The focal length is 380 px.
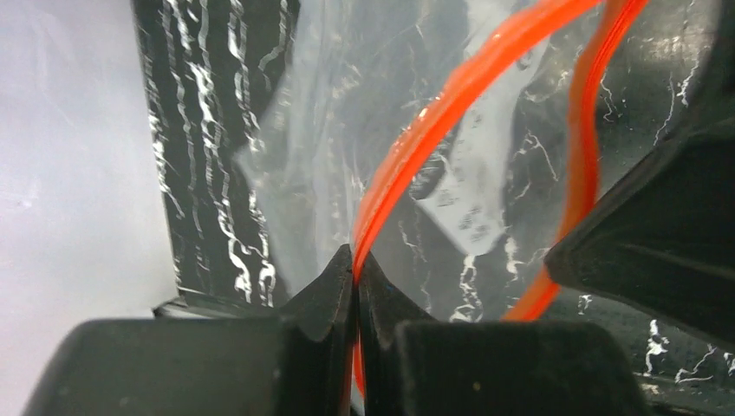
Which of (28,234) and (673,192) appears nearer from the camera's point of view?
(673,192)

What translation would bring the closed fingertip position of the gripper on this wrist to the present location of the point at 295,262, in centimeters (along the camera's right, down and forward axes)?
(-6.7, 3.6, 24.7)

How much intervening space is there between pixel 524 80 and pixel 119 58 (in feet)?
1.51

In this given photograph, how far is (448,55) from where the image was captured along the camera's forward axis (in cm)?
28.5

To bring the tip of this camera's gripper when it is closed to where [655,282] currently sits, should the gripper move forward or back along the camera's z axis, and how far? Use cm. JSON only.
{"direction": "back", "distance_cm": 3.7}

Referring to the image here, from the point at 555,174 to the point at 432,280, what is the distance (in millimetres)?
131

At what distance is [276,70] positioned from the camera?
0.36 metres

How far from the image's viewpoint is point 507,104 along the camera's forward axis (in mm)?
274

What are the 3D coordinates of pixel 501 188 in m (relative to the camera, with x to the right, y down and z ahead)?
(0.108, -0.018, 0.288)

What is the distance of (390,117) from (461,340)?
0.980 feet

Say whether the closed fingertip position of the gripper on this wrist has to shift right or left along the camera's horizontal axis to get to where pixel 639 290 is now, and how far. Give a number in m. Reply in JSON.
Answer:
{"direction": "right", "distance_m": 0.091}

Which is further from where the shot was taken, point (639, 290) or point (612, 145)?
point (612, 145)

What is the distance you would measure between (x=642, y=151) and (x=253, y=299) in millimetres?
392

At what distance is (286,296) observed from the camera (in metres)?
0.41

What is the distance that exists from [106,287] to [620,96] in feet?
1.82

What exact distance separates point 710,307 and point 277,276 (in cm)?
36.5

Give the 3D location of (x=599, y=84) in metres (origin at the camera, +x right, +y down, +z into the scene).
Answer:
(0.159, -0.084, 0.246)

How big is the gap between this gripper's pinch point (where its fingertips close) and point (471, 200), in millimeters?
178

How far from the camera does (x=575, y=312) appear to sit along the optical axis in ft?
0.93

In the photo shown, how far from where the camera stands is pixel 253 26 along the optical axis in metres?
0.36

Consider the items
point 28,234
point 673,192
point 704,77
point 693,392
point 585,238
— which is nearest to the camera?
point 673,192

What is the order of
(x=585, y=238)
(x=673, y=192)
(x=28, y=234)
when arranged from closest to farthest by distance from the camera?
(x=673, y=192) < (x=585, y=238) < (x=28, y=234)

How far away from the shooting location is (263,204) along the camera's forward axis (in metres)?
0.40

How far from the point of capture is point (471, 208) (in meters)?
0.30

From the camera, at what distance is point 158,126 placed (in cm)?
45.0

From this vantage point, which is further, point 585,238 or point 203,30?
point 203,30

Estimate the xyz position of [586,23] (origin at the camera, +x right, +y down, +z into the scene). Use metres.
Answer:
(0.148, -0.123, 0.243)
